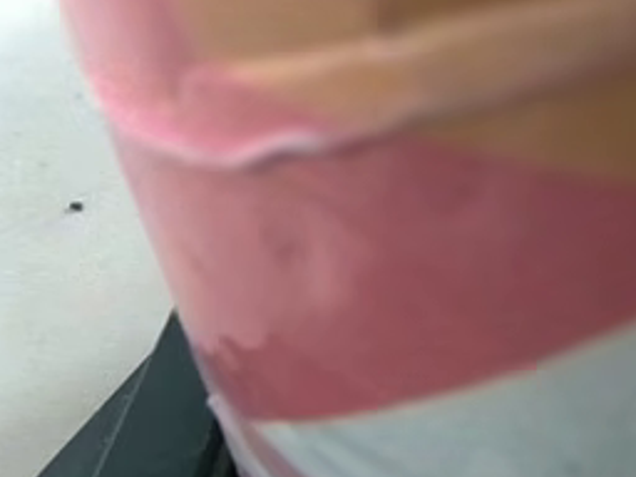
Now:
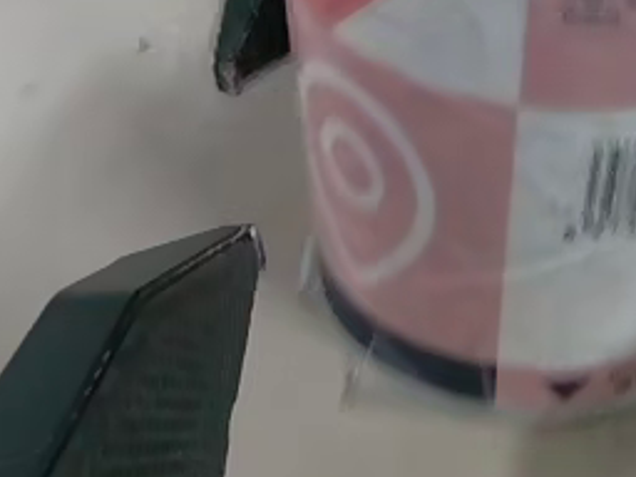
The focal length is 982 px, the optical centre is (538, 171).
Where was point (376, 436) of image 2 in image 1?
out of view
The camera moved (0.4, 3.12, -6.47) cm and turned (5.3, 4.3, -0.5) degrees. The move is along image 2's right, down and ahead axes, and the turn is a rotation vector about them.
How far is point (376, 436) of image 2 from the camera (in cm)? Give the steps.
Same point in image 1: out of view, so can't triangulate
Depth: about 13.0 cm
